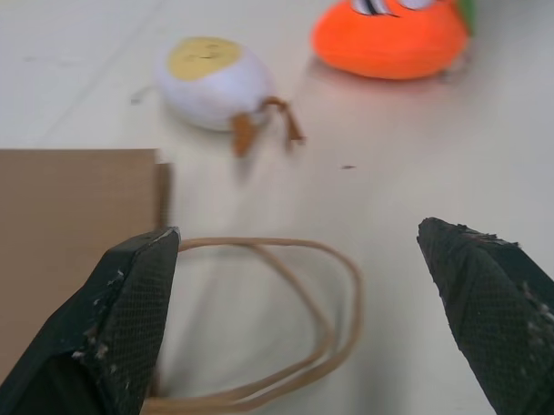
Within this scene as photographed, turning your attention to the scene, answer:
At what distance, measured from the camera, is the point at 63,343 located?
5.7cm

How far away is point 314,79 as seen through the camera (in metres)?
0.252

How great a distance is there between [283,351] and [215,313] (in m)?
0.040

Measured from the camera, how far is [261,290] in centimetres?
18.4

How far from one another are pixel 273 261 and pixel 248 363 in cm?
5.1

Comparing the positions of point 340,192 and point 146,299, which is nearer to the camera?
point 146,299

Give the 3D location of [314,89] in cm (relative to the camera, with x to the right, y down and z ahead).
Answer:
(2.5, -8.1, 24.7)

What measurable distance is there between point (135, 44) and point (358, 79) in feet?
0.637

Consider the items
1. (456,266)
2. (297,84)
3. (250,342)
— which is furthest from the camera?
(297,84)

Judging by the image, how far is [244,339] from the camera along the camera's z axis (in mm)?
172

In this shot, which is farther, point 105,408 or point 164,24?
point 164,24

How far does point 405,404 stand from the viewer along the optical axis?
12.9 cm

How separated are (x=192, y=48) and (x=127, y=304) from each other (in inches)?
8.01

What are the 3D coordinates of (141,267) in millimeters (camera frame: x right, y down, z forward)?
(-28, 12, 74)

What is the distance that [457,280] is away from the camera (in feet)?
0.273

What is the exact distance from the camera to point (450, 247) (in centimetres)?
8.6

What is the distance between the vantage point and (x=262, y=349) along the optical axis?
16.8 centimetres

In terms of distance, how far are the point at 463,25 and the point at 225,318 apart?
0.221 meters

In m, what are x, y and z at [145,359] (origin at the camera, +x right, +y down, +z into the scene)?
(-0.027, 0.031, 0.074)

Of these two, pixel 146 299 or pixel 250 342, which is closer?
pixel 146 299

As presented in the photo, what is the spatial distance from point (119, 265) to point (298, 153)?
0.542ft

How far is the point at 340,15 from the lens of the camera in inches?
9.35

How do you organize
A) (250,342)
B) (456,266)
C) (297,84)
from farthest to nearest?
(297,84) → (250,342) → (456,266)
